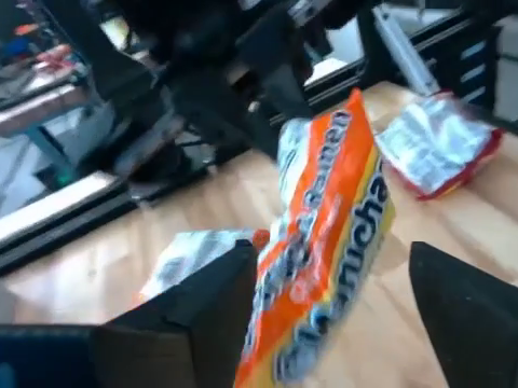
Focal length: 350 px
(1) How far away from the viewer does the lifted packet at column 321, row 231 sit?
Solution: 12.3 cm
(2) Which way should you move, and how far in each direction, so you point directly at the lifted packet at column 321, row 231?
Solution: left: 0.5 cm, up: 0.2 cm
